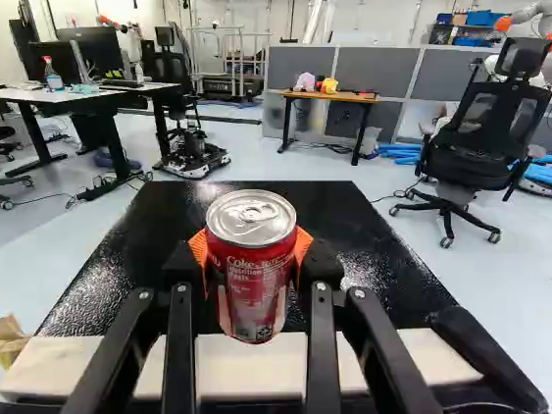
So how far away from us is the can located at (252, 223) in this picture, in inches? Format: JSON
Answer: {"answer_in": 5}
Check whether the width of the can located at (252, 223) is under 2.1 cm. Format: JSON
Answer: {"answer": false}
